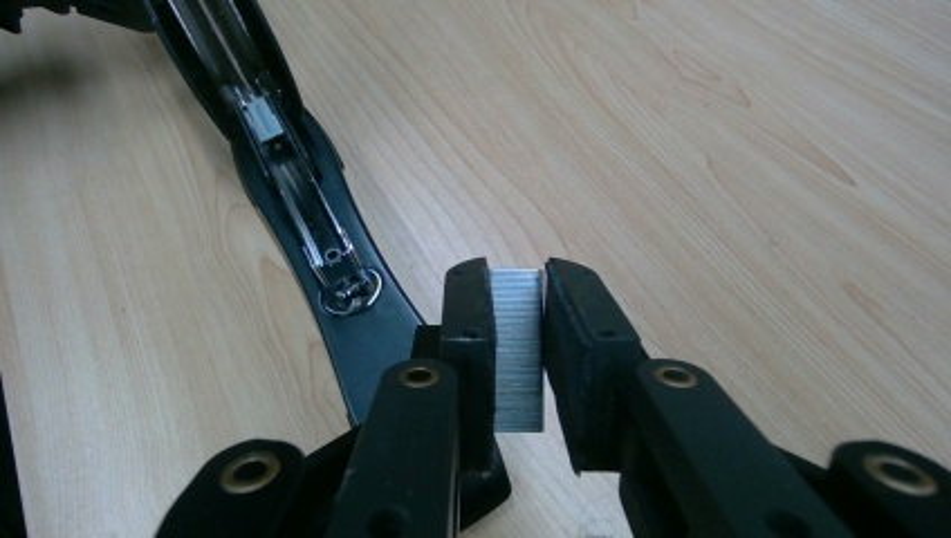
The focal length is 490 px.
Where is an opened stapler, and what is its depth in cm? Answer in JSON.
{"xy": [292, 214], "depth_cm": 23.5}
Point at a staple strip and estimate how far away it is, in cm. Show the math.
Location: (516, 346)
Opposite edges: (515, 270), (515, 431)
Span in the image = 431 − 270 = 161 px
Real span ≈ 3.3 cm
Distance = focal length × real span / span in the image = 490 × 3.3 / 161 = 10.0 cm
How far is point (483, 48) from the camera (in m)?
0.321
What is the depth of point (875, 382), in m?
0.208
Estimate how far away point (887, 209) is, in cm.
24.8
